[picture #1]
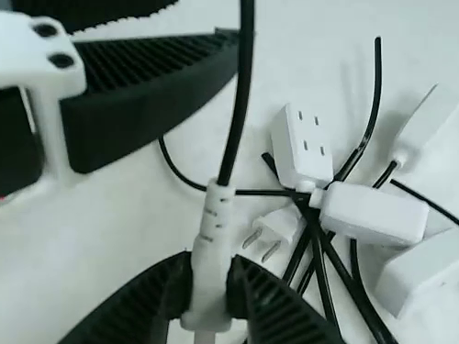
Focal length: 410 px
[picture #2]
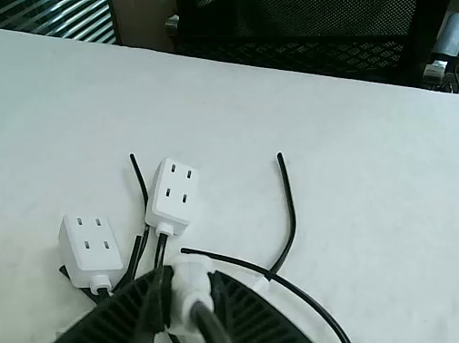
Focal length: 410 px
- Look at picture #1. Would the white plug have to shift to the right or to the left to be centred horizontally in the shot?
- left
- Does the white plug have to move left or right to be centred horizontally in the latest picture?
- right
